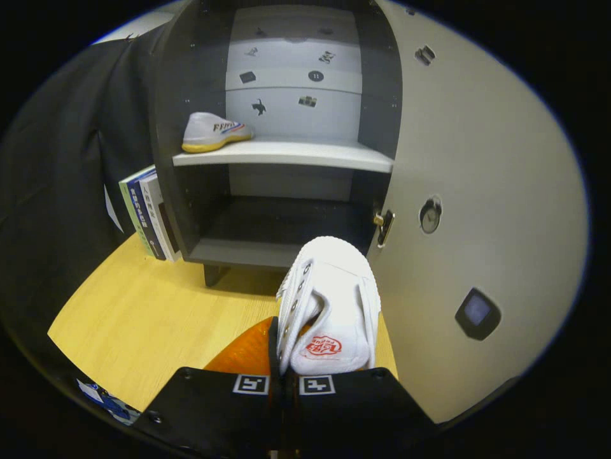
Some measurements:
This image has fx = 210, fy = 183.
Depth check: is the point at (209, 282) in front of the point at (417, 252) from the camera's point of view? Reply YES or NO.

NO

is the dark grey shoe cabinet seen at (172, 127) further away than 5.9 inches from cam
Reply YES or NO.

YES

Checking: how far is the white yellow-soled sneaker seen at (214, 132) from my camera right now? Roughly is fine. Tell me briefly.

I'd say 10 inches.

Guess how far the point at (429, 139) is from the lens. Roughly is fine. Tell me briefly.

It's about 7 inches away.

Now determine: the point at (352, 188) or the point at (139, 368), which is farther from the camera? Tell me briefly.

The point at (352, 188), I'd say.

